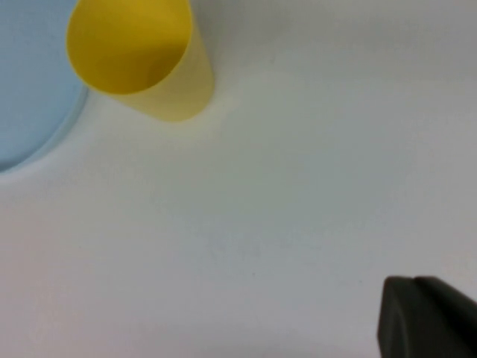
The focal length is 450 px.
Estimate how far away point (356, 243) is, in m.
0.315
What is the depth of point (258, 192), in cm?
33.5
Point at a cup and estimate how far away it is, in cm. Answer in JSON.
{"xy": [136, 51], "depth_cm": 32.1}
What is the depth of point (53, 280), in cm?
36.0
